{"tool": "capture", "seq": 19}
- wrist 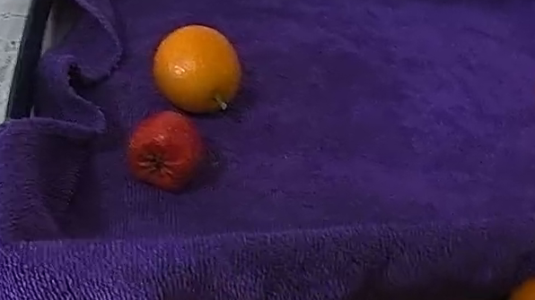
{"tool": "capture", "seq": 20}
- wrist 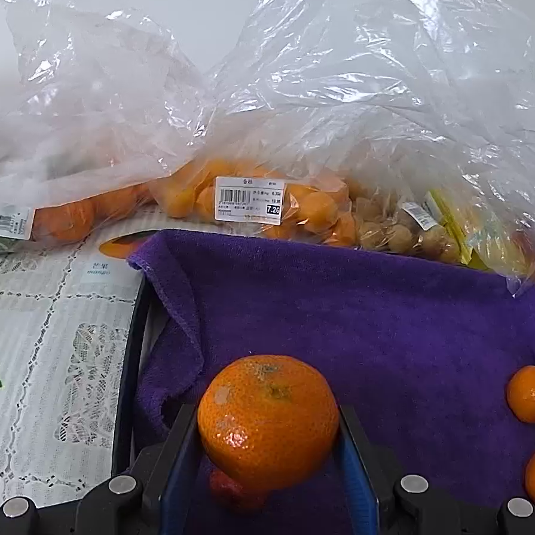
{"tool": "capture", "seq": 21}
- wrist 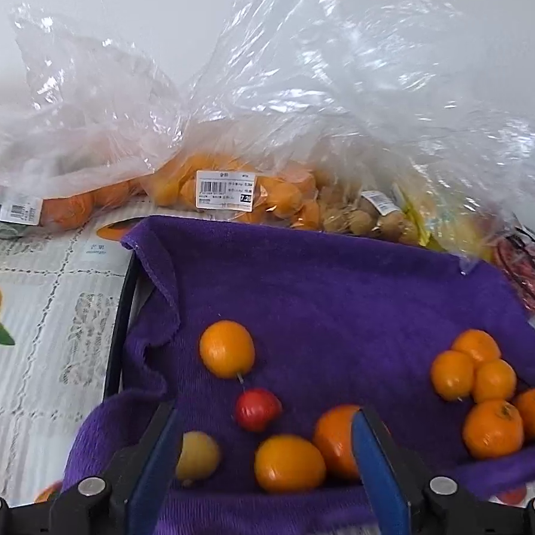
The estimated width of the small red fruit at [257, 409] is 2.5 cm.
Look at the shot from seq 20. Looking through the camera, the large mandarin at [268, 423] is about 9.5 cm away.
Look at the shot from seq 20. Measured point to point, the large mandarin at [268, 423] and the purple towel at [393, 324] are 18.2 cm apart.
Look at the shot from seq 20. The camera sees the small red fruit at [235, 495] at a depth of 13.4 cm.
